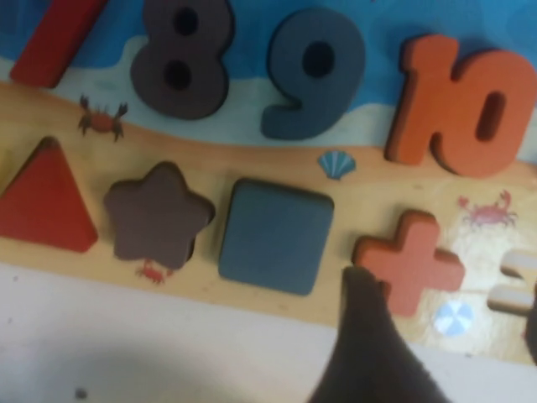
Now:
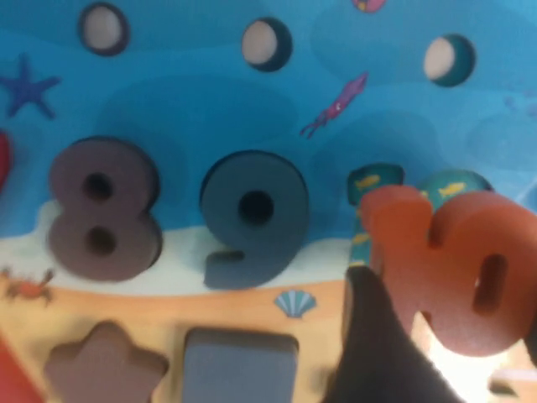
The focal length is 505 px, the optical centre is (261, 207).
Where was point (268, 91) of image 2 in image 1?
out of view
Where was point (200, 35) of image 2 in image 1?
out of view
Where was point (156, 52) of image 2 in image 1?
out of view
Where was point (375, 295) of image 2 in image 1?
on the gripper
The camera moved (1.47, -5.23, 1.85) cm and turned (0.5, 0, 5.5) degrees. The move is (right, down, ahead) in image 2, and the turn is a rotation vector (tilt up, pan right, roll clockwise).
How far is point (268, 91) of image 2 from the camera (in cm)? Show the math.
Match in image 1: out of view, so can't triangulate
Estimated depth ≈ 13.7 cm
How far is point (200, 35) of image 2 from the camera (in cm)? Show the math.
Match in image 1: out of view, so can't triangulate
Estimated depth ≈ 13.2 cm
